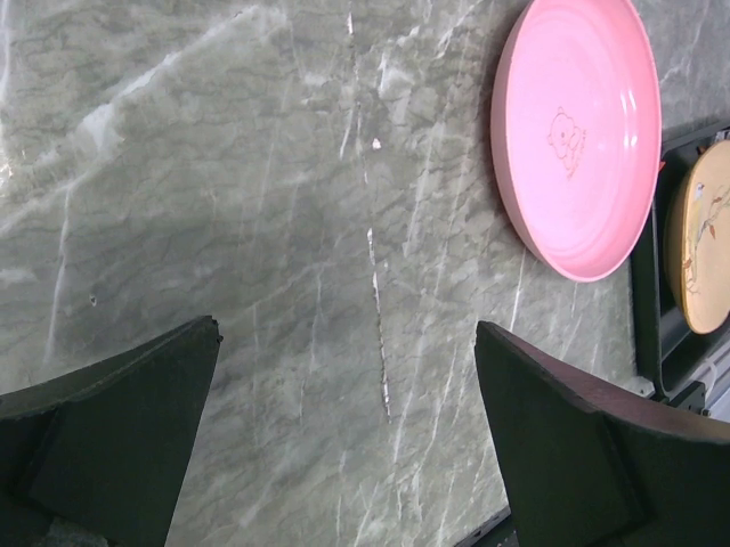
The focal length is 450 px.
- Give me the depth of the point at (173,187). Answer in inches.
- ~6.7 inches.
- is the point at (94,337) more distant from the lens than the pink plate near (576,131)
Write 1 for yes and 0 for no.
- 0
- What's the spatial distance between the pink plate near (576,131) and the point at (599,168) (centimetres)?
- ~4.0 centimetres.
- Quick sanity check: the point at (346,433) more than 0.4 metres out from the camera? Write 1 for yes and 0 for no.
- 0
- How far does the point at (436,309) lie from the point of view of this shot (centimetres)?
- ~25.9 centimetres.
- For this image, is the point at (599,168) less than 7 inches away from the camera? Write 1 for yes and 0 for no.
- 0
